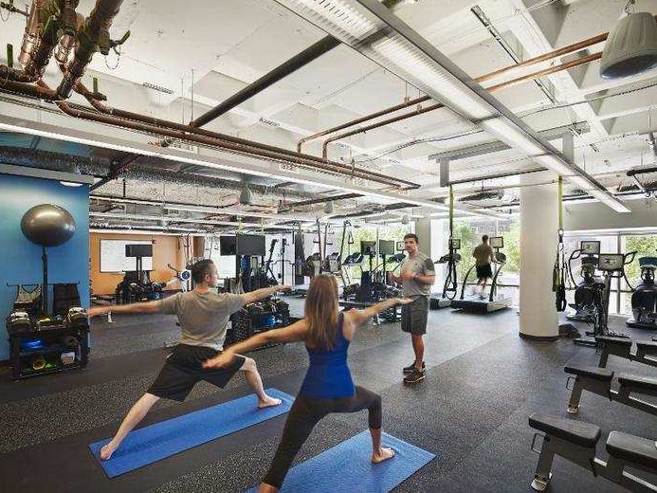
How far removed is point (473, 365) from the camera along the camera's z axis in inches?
195

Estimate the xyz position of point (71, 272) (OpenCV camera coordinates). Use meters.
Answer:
(-4.05, 0.41, 5.53)

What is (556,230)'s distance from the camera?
6.45 metres

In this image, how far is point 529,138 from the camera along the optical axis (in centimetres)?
357

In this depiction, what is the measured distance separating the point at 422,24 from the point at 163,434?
391cm

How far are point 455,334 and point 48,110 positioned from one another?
22.9 feet

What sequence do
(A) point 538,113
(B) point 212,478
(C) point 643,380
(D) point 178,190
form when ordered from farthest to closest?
(D) point 178,190 → (A) point 538,113 → (C) point 643,380 → (B) point 212,478

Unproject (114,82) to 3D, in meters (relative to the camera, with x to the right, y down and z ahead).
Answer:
(-2.35, -1.80, 3.85)

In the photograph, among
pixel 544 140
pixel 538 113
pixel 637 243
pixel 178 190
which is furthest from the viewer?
pixel 637 243

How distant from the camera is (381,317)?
8.71m

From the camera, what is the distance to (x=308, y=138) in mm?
4767

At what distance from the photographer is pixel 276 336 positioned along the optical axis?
2.02 metres

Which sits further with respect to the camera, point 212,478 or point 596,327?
point 596,327

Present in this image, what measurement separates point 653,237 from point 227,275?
54.2 ft

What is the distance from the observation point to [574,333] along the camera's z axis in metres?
6.49

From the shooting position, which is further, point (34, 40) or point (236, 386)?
point (236, 386)

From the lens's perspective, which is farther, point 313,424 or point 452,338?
point 452,338

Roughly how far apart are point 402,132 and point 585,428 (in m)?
4.09

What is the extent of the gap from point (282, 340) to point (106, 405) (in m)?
2.96

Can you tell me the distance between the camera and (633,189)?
700 centimetres

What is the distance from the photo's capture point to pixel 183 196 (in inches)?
354

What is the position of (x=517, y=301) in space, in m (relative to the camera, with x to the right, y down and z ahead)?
(5.96, 1.75, 11.14)

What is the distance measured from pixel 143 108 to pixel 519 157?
618cm
